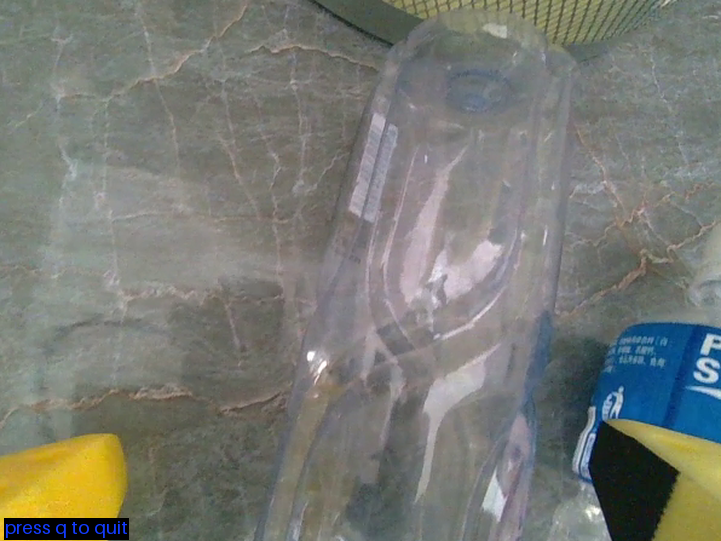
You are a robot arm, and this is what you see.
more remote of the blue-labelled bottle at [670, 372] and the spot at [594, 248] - The spot at [594, 248].
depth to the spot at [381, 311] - 142 millimeters.
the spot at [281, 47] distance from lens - 142 millimeters.
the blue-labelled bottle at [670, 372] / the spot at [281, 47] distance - 138 millimeters.
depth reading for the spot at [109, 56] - 129 millimeters.
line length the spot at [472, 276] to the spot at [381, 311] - 32 millimeters.
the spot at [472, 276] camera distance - 151 millimeters.
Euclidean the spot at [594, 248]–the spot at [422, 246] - 63 millimeters.
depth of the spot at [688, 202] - 177 millimeters.
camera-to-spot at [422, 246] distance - 148 millimeters.
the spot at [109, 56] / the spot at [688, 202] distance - 200 millimeters.
